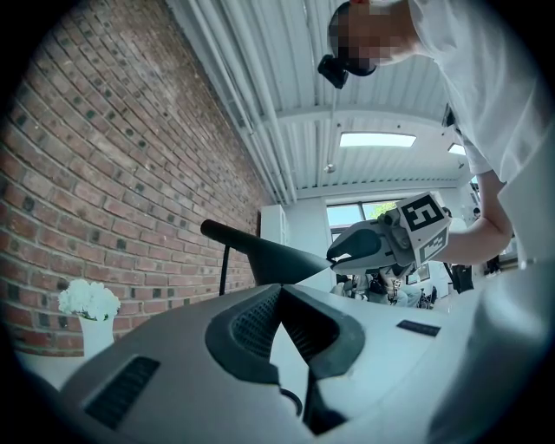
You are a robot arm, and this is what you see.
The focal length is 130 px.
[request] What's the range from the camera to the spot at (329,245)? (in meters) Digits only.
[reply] 2.575
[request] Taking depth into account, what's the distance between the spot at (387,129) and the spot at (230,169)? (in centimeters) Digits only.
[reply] 236.4
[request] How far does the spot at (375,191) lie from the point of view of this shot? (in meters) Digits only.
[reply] 2.715
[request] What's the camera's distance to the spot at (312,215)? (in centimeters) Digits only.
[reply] 287.6
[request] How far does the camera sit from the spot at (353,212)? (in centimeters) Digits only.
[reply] 295.8
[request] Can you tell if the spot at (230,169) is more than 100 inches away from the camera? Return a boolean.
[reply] false
